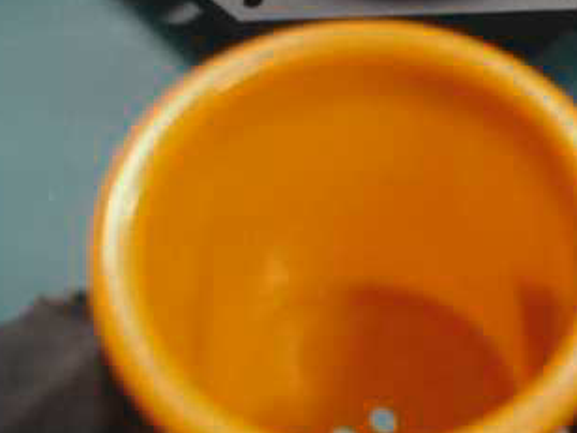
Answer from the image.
From the viewpoint of this photo, the surface at (566, 263) is 12.8 cm away.
Of the surface at (527, 428) and the surface at (510, 34), nearest the camera position is the surface at (527, 428).
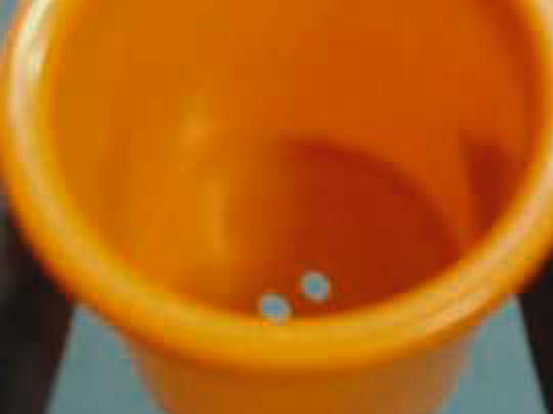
From the viewpoint of this photo, the surface at (298, 138) is 15.7 cm away.
Of the surface at (232, 388) and the surface at (377, 1), nearest the camera position is the surface at (232, 388).
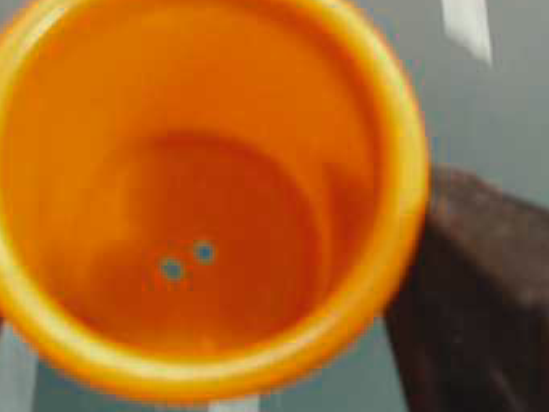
From the viewpoint of this photo, the surface at (0, 76) is 11.7 cm away.
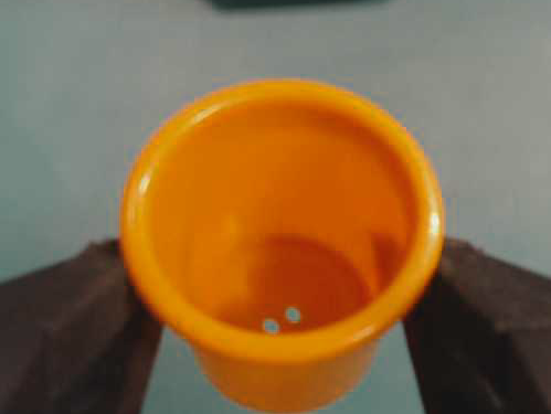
From the viewpoint of this photo, the surface at (327, 63) is 30.5 cm away.
